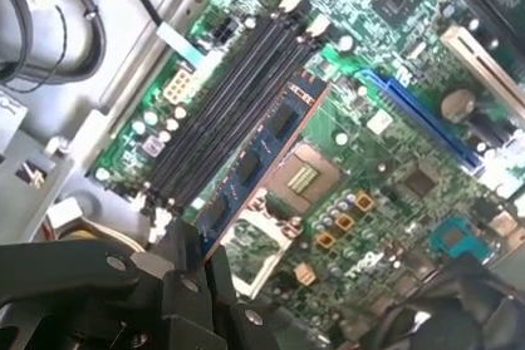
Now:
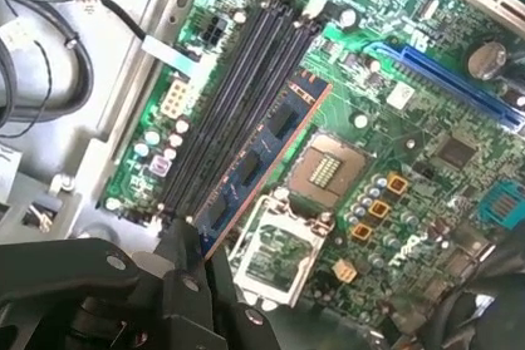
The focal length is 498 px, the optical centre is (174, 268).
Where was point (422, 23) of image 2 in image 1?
[408, 60]
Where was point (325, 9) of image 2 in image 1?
[327, 30]
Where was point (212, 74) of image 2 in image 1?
[216, 71]
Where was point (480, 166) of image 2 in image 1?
[438, 199]
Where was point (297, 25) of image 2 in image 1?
[299, 40]
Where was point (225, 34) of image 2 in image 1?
[234, 35]
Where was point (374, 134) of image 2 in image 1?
[352, 153]
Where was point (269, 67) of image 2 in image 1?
[268, 73]
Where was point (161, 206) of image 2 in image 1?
[147, 184]
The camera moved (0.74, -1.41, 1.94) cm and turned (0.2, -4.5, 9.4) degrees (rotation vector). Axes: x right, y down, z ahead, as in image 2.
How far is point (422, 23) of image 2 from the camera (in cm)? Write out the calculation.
Match in image 1: (408, 60)
Lens distortion: small
Corrected for the turn = (408, 60) rotated by (-0.2, 4.5, -9.4) degrees = (418, 14)
Shift in y = 14 - 23 = -9 px, too small to triangulate
Estimated depth ~ 26.9 cm
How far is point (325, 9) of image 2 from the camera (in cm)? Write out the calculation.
Match in image 1: (327, 30)
Lens distortion: small
Corrected for the turn = (327, 30) rotated by (-0.2, 4.5, -9.4) degrees = (328, 1)
Shift in y = 1 - 9 = -8 px, too small to triangulate
Estimated depth ~ 25.0 cm
